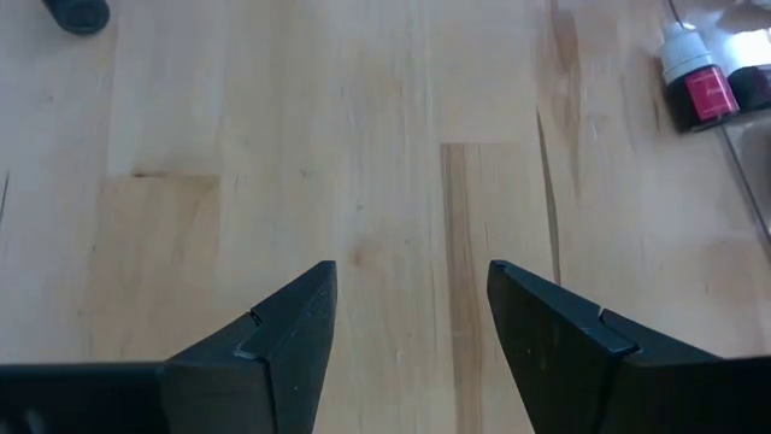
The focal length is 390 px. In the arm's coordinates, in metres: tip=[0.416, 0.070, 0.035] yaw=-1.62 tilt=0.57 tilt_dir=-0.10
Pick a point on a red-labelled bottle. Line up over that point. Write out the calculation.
Red-labelled bottle: pixel (702, 104)
Spot straight below the gripper: (407, 287)
Gap right in the picture ~ 0.122 m
Gap up in the picture ~ 0.074 m
Picture right, in the arm's axes = (cos(yaw), sin(yaw)) = (cos(-1.62), sin(-1.62)) = (-0.049, -0.999)
Picture up, in the arm's axes = (-sin(yaw), cos(yaw)) = (0.999, -0.049)
Move = gap right * picture right + gap up * picture up = 0.122 * (-0.049, -0.999) + 0.074 * (0.999, -0.049) = (0.068, -0.126) m
Goal = tip + move = (0.416, 0.070) + (0.068, -0.126) = (0.484, -0.056) m
Distance to move = sqrt(0.068**2 + (-0.126)**2) = 0.143 m
Lined up before the move (within 0.02 m)? 0.143 >= 0.02, so no
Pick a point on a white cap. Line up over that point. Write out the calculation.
White cap: pixel (683, 53)
Spot straight below the gripper: (407, 287)
Gap right in the picture ~ 0.118 m
Gap up in the picture ~ 0.098 m
Picture right, in the arm's axes = (cos(yaw), sin(yaw)) = (cos(-1.62), sin(-1.62)) = (-0.049, -0.999)
Picture up, in the arm's axes = (-sin(yaw), cos(yaw)) = (0.999, -0.049)
Move = gap right * picture right + gap up * picture up = 0.118 * (-0.049, -0.999) + 0.098 * (0.999, -0.049) = (0.092, -0.123) m
Goal = tip + move = (0.416, 0.070) + (0.092, -0.123) = (0.508, -0.053) m
Distance to move = sqrt(0.092**2 + (-0.123)**2) = 0.154 m
Lined up before the move (within 0.02 m)? 0.154 >= 0.02, so no
